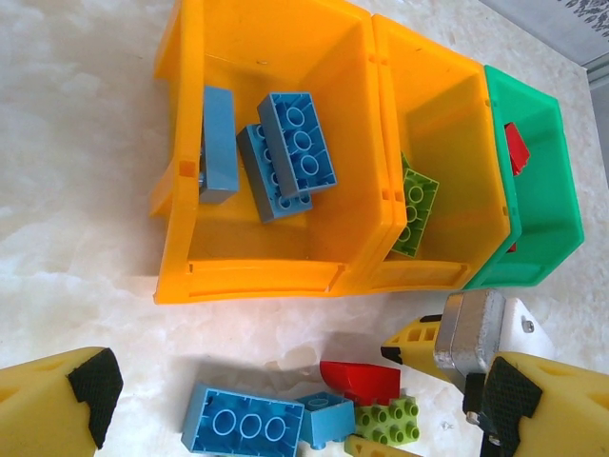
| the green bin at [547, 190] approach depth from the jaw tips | 27.3 cm |
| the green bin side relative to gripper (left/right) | Right |
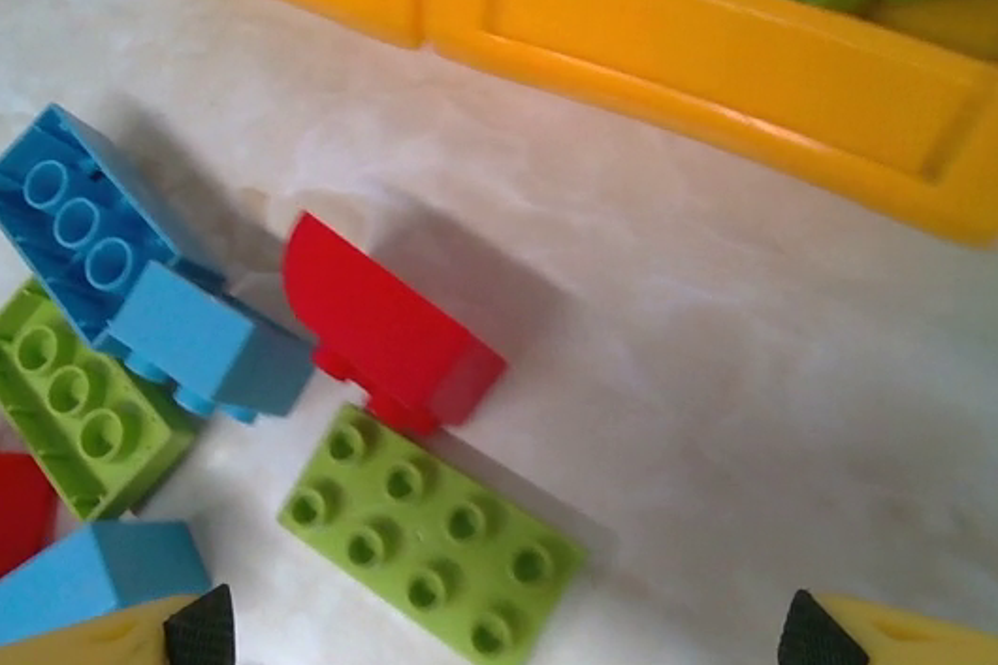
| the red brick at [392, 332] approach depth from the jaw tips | 6.4 cm |
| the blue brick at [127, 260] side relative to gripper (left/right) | Left |
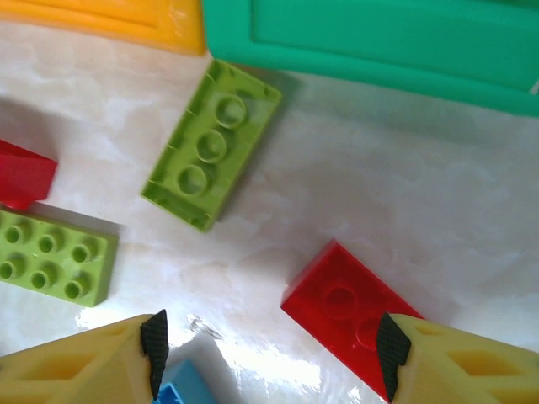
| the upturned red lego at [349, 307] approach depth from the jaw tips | 2.4 cm |
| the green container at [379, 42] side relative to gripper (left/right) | Right |
